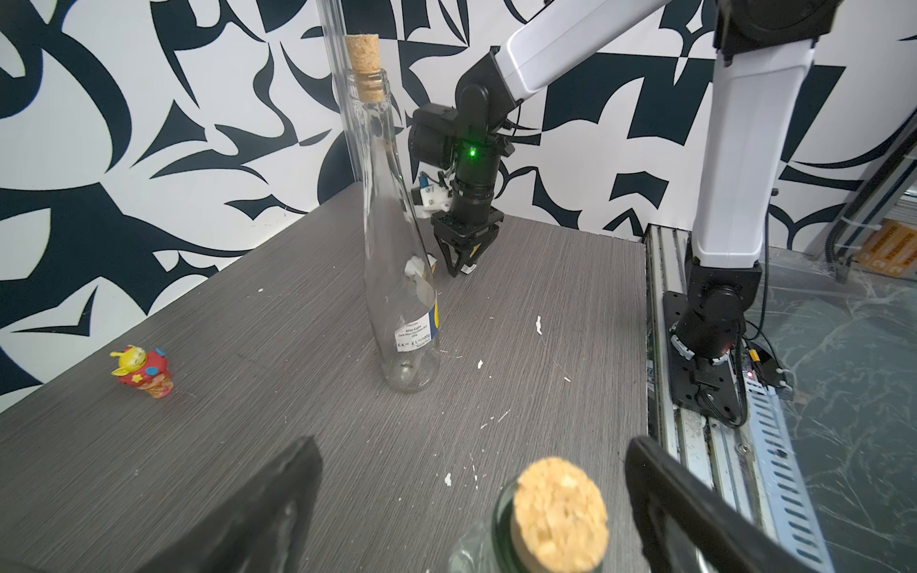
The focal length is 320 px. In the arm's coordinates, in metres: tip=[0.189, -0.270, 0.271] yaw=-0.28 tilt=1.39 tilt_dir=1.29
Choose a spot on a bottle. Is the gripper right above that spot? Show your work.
Bottle: pixel (396, 247)
Going straight down, the gripper lands: below the picture
Error right in the picture ≈ -0.065 m
Error up in the picture ≈ 0.203 m
Picture right, in the arm's axes = (cos(yaw), sin(yaw)) = (cos(-0.28), sin(-0.28)) = (0.961, -0.276)
Picture up, in the arm's axes = (-sin(yaw), cos(yaw)) = (0.276, 0.961)
Move = error right * picture right + error up * picture up = -0.065 * (0.961, -0.276) + 0.203 * (0.276, 0.961) = (-0.006, 0.213) m
Target = tip + move = (0.189, -0.270) + (-0.006, 0.213) = (0.183, -0.057) m
Length of the move = sqrt((-0.006)^2 + 0.213^2) = 0.213 m
Lined up (within 0.02 m)? 0.213 >= 0.02, so no
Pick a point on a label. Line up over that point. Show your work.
Label: pixel (416, 334)
Going straight down, the gripper lands: below the picture
Error right in the picture ≈ -0.055 m
Error up in the picture ≈ 0.187 m
Picture right, in the arm's axes = (cos(yaw), sin(yaw)) = (cos(-0.28), sin(-0.28)) = (0.961, -0.276)
Picture up, in the arm's axes = (-sin(yaw), cos(yaw)) = (0.276, 0.961)
Move = error right * picture right + error up * picture up = -0.055 * (0.961, -0.276) + 0.187 * (0.276, 0.961) = (-0.001, 0.195) m
Target = tip + move = (0.189, -0.270) + (-0.001, 0.195) = (0.188, -0.075) m
Length of the move = sqrt((-0.001)^2 + 0.195^2) = 0.195 m
Lined up before the move (within 0.02 m)? 0.195 >= 0.02, so no
